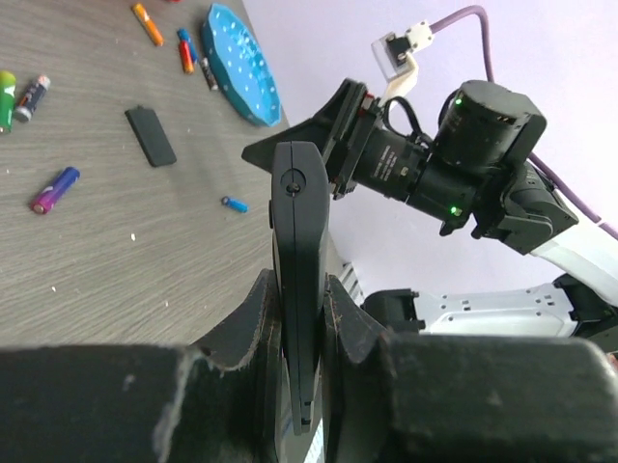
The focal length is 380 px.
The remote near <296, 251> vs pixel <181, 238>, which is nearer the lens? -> the remote near <296, 251>
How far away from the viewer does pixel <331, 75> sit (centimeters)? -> about 77.3 cm
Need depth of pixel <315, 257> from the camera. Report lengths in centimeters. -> about 8.8 cm
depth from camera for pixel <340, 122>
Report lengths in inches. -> about 12.1 in
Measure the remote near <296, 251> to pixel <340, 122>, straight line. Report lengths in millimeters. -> about 243 mm
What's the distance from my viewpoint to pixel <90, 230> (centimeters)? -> about 27.1 cm
